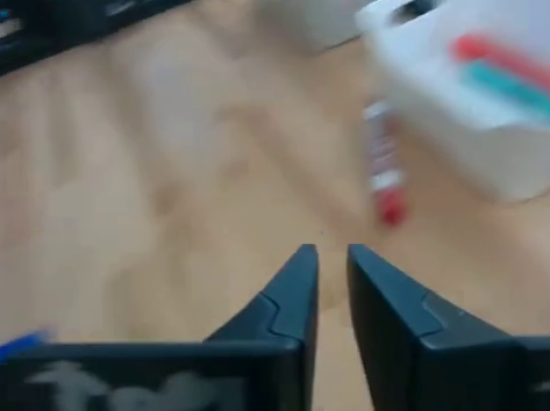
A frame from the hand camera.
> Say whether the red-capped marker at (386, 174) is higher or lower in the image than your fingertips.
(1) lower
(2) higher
2
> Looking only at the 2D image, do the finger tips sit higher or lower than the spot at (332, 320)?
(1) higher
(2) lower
1
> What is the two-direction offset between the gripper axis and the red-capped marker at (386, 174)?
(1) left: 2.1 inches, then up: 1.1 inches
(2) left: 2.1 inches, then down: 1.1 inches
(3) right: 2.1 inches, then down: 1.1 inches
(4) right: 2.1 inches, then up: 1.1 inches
3
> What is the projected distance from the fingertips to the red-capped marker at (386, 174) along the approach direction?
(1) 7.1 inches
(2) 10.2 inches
1
